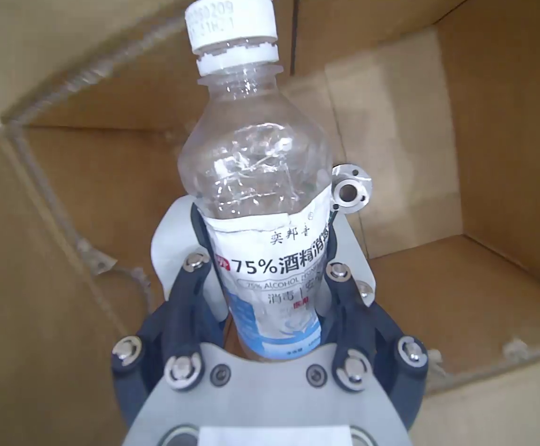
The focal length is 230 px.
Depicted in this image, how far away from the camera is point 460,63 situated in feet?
0.602

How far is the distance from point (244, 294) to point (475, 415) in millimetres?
170

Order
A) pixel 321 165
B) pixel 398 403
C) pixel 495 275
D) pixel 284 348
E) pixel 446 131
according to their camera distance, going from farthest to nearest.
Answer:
pixel 446 131, pixel 495 275, pixel 284 348, pixel 321 165, pixel 398 403

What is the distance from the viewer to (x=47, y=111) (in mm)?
95

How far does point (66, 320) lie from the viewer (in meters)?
0.100

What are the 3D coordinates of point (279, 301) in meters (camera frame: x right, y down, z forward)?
(0.004, 0.036, 0.103)

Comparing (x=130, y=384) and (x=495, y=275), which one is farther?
(x=495, y=275)

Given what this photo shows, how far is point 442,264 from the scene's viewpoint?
22.3 cm

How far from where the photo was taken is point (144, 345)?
2.84 inches

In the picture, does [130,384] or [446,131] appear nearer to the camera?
[130,384]

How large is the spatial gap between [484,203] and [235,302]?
0.258 meters

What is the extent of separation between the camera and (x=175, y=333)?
0.071 m

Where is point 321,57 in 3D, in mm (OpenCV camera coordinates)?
(43, -138, 179)

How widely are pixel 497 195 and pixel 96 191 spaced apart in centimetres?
32.1

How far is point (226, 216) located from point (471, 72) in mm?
250

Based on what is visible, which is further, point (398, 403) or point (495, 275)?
point (495, 275)

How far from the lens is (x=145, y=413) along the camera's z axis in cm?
5.5

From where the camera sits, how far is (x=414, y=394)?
0.064 meters

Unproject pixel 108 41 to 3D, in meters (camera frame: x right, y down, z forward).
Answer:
(-0.060, -0.067, 0.076)

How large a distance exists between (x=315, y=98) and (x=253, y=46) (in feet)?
0.567

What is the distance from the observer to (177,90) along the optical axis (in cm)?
12.9

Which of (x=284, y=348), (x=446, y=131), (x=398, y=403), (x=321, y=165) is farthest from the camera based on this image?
(x=446, y=131)

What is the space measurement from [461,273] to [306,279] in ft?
0.636
